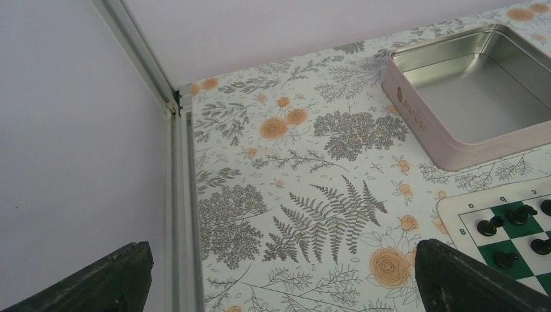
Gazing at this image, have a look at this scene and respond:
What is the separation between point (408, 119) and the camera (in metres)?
0.39

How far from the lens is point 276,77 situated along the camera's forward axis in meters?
0.48

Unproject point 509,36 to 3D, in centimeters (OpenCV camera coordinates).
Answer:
(33.4, -17.1, 39.9)

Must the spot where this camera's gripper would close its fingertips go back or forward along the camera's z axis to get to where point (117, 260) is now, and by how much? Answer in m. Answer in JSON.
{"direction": "back", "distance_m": 0.017}

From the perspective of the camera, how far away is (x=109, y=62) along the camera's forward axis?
367 millimetres

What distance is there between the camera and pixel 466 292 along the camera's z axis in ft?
0.23

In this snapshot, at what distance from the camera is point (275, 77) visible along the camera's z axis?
48.4cm

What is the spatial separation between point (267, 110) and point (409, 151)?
0.21m

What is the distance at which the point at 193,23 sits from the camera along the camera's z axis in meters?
0.44

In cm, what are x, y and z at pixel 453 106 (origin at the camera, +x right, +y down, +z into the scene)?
(25.7, -7.0, 40.5)

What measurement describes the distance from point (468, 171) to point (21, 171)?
44.8 centimetres

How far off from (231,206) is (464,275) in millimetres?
311

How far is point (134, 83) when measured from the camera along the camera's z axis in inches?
16.89

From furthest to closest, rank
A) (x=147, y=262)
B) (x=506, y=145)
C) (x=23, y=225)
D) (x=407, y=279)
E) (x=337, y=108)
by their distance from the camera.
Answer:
(x=337, y=108) > (x=506, y=145) > (x=407, y=279) > (x=23, y=225) > (x=147, y=262)

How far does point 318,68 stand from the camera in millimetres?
483

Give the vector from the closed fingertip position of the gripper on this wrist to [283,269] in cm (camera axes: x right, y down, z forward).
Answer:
(0.6, 9.2, 21.6)

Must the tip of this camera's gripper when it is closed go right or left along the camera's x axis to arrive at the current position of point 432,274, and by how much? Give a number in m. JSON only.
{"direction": "right", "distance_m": 0.045}

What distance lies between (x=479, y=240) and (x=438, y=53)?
0.28 m

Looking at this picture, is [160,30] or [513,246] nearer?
[513,246]

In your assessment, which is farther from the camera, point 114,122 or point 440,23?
point 440,23

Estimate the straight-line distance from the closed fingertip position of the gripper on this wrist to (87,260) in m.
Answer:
0.23

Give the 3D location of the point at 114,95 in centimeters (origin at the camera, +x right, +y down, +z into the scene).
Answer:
(-21.0, -7.8, 36.2)

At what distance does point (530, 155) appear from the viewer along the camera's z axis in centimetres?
34.9

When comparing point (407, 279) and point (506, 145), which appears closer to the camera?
point (407, 279)

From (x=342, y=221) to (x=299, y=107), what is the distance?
19.1cm

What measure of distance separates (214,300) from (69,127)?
0.23m

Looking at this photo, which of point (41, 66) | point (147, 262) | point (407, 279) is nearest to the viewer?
point (147, 262)
